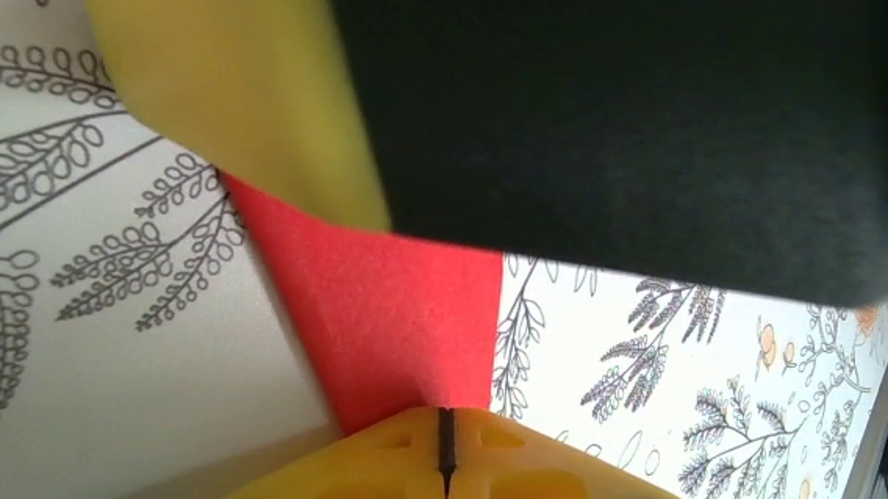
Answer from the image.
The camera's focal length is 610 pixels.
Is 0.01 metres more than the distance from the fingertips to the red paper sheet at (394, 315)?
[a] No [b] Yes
[a]

